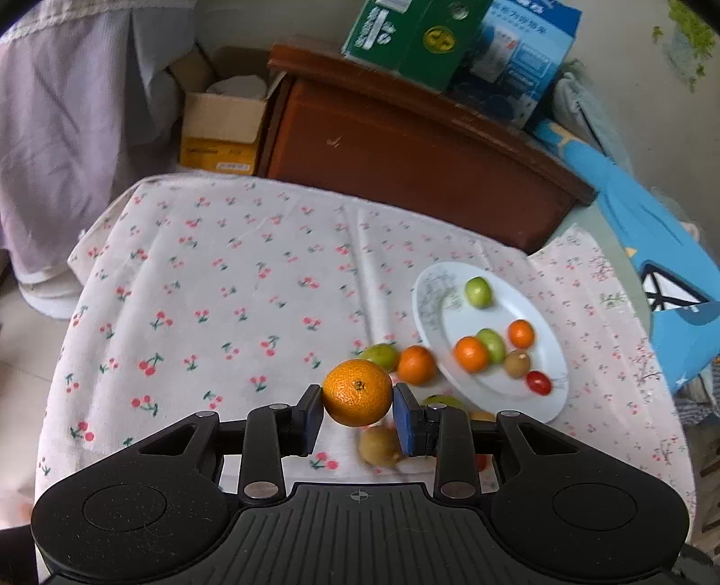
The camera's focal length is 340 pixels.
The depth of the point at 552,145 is 50 cm.
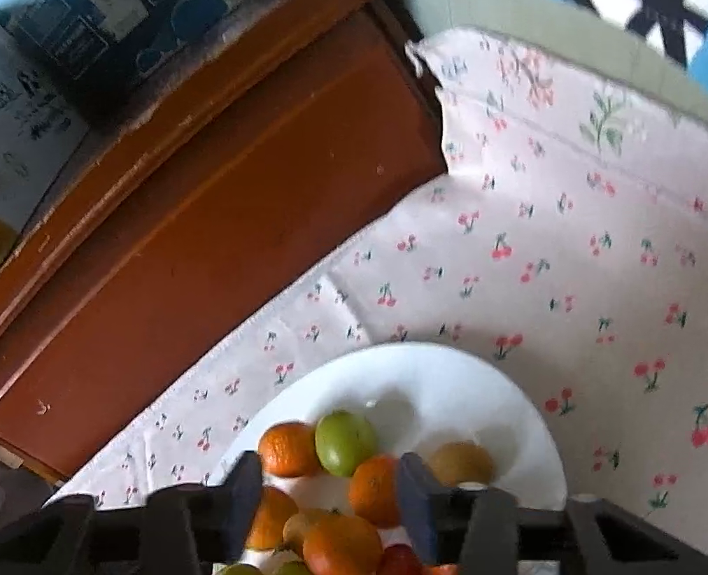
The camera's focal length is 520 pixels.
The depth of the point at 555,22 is 18 cm.
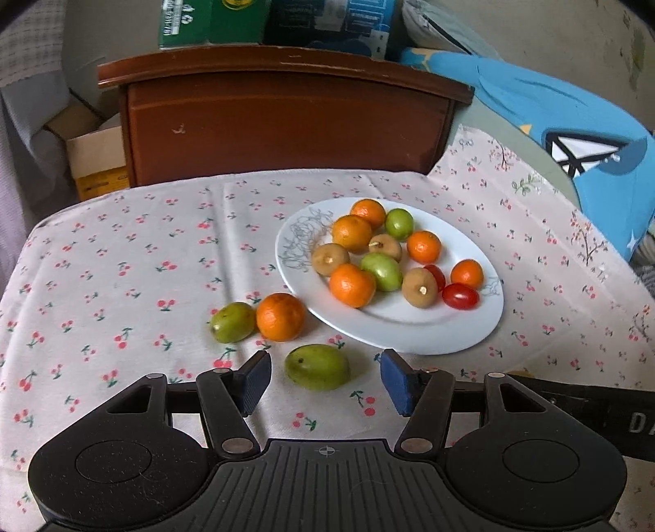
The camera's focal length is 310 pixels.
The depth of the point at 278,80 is 29 cm.
